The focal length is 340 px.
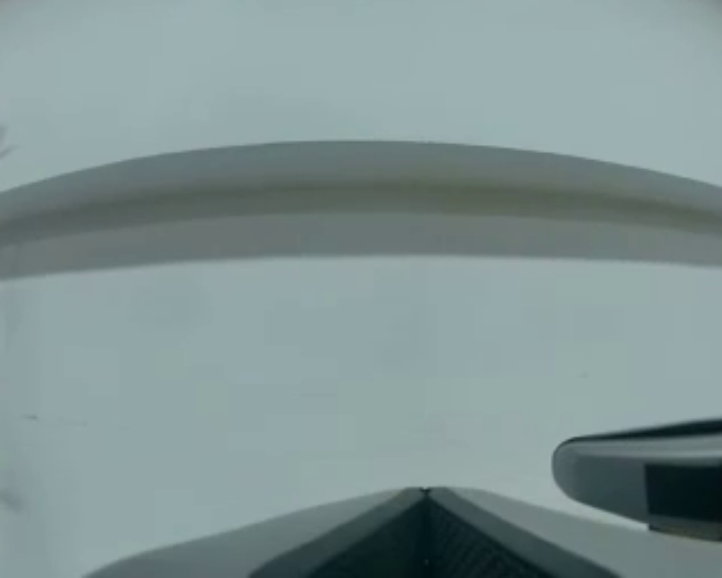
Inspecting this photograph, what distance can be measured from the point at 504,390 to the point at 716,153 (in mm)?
792

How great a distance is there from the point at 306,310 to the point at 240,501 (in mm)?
386

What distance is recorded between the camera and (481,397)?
1.972ft

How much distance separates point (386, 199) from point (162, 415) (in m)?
0.619

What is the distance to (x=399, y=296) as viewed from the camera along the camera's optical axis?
2.129 feet

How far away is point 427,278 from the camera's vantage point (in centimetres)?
65.5

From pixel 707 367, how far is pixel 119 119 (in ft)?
4.722

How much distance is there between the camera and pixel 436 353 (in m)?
0.623

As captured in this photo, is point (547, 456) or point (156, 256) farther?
point (156, 256)

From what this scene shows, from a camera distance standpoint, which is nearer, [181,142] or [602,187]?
[181,142]

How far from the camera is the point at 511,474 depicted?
0.565m

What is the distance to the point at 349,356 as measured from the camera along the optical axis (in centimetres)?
62.8

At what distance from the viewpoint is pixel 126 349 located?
0.649 m

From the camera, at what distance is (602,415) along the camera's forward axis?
1.897 ft

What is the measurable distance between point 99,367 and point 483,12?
113.7 centimetres

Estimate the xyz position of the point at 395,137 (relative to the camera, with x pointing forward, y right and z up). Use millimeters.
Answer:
(553, 52, 256)

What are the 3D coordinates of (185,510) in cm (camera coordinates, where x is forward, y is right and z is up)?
(57.5, -35.6, -42.4)

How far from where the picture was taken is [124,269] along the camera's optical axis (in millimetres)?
688

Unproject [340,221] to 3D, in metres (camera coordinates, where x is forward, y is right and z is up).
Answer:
(0.688, -0.042, 0.135)

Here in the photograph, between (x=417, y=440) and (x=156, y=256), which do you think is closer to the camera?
(x=417, y=440)

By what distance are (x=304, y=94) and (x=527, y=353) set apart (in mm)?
647
